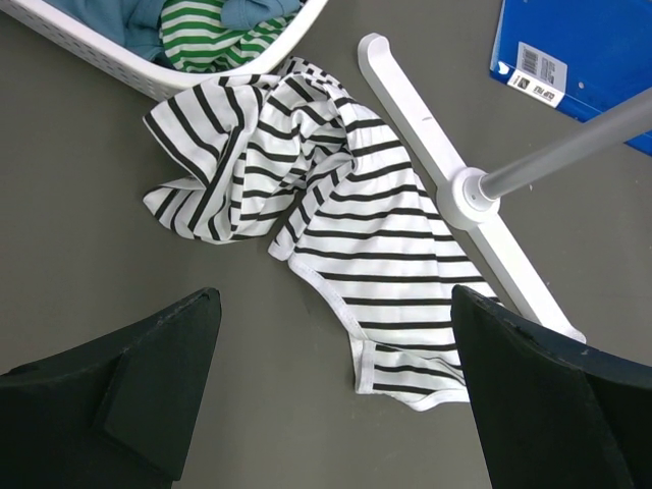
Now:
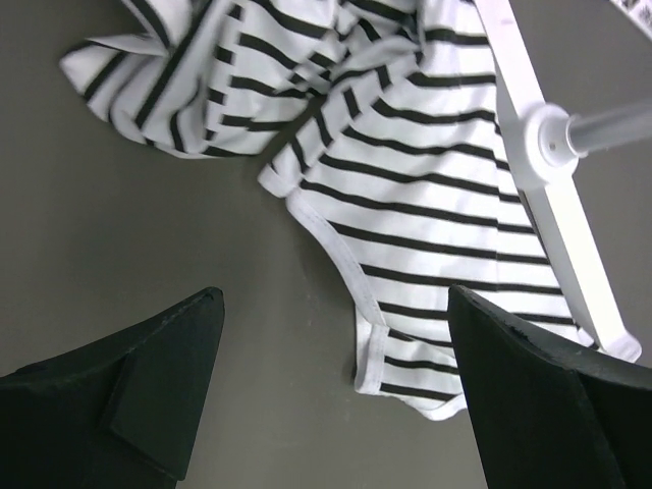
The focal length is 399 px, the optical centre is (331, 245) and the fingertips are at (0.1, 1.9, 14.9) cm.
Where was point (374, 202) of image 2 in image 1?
[345, 254]
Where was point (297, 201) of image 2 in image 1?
[295, 261]
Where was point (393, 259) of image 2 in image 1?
[364, 290]
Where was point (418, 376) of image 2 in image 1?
[401, 377]
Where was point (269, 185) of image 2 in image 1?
[275, 254]
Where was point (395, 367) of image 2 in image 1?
[383, 372]
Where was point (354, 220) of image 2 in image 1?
[333, 268]
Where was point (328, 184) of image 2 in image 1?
[313, 247]
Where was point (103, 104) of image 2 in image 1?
[167, 219]
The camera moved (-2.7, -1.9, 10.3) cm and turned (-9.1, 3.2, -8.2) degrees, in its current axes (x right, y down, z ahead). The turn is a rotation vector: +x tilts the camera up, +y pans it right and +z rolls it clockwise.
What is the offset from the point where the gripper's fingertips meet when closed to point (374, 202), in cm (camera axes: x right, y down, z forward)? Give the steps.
Match in image 1: (345, 254)
Lens distortion: small
With the camera's turn undone = (345, 254) rotated by (9.1, -3.2, 8.2) degrees = (326, 191)
Parallax in x = 326 − 374 = -48 px
Pixels from centre = 326 − 331 = -5 px
Depth = (focal length × move right − pixels from centre × move ahead) / parallax = (399 × (-2.7) − (-5) × 10.3) / (-48) = (-1077.3 − (-51.5)) / (-48) = -1025.8 / (-48) = 21.4 cm
Right of the camera = (x − centre x) × depth / focal length = (374 − 331) × 21.4 / 399 = 2.3 cm
Down from the camera = (y − centre y) × depth / focal length = (202 − 245) × 21.4 / 399 = -2.3 cm
Offset = (right, down, depth) − fingertips = (2.3, -2.3, 21.4) − (0.1, 1.9, 14.9) = (2.2, -4.2, 6.5) cm
Is that point where the fingertips would close? no
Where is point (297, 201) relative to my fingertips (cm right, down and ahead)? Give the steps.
Match in image 1: (295, 261)
Lens distortion: small, but there's too little parallax to triangulate reliably
Depth ≈ 21.1 cm
Right of the camera = (x − centre x) × depth / focal length = (297 − 331) × 21.1 / 399 = -1.8 cm
Down from the camera = (y − centre y) × depth / focal length = (201 − 245) × 21.1 / 399 = -2.3 cm
Offset = (right, down, depth) − fingertips = (-1.8, -2.3, 21.1) − (0.1, 1.9, 14.9) = (-1.9, -4.2, 6.2) cm
Is that point where the fingertips would close? no
